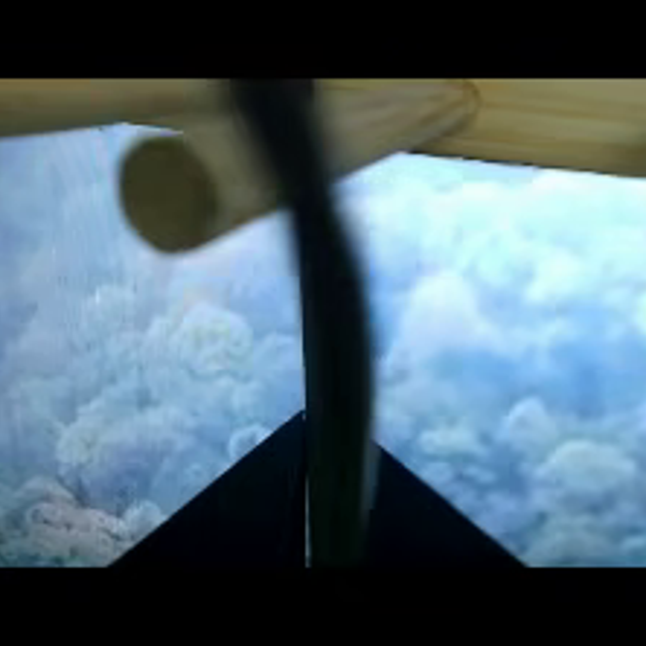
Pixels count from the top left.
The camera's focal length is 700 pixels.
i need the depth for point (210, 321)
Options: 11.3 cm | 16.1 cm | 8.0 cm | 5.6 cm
16.1 cm
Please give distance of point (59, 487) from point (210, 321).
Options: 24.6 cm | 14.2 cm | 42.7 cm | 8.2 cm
8.2 cm
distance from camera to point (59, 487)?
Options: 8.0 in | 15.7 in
8.0 in
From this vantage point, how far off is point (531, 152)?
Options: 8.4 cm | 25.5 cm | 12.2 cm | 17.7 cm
12.2 cm
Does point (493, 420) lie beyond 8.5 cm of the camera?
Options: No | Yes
Yes
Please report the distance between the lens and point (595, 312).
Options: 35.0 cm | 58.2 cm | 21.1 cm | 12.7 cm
12.7 cm
